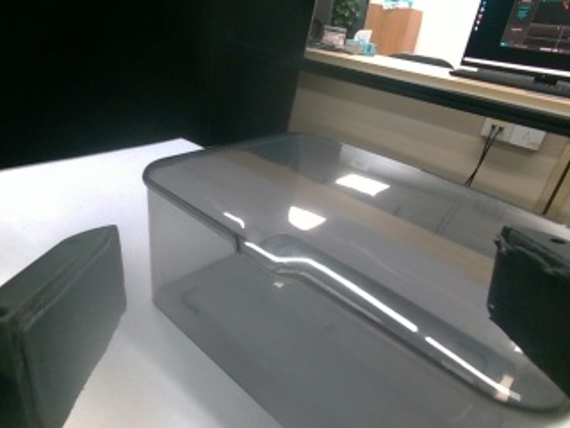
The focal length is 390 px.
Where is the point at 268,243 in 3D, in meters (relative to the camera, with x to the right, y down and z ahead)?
(-0.008, 0.014, 0.181)

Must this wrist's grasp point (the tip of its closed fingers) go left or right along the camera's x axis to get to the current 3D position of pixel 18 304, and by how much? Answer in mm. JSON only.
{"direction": "left", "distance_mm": 45}

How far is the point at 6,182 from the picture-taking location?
40.5cm

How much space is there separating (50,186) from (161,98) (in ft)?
3.27

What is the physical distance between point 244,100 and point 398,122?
0.58 m

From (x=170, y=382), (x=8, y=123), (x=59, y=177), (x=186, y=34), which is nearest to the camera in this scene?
(x=170, y=382)

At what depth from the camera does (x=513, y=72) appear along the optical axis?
1.52 metres

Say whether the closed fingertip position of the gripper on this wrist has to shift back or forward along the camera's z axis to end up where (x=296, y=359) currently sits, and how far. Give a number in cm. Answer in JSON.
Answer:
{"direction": "forward", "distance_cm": 7.4}

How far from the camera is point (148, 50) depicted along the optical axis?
1202mm

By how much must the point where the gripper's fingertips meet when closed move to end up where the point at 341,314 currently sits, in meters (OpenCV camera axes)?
(0.018, 0.035, 0.046)

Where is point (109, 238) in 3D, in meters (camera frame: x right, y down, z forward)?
(-0.039, 0.005, 0.084)

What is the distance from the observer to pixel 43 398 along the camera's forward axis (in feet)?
0.20

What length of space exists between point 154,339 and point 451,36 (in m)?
4.30

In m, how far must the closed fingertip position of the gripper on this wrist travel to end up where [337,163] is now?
0.22

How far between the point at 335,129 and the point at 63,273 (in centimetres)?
163.8

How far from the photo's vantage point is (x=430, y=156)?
4.728 ft

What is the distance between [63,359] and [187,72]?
150.6 cm

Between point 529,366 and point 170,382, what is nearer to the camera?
point 529,366

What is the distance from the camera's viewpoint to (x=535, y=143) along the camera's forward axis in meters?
1.22

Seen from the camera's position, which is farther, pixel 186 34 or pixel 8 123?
pixel 186 34

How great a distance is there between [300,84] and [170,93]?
0.59 meters

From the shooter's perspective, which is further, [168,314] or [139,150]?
[139,150]

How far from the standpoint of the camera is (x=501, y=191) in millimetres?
1339

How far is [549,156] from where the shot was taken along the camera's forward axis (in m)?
1.23

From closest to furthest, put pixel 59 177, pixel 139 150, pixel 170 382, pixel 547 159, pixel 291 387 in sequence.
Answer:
pixel 291 387 < pixel 170 382 < pixel 59 177 < pixel 139 150 < pixel 547 159

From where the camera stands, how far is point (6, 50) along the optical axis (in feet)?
2.57

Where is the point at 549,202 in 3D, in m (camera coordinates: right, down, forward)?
(0.851, -0.038, 1.273)
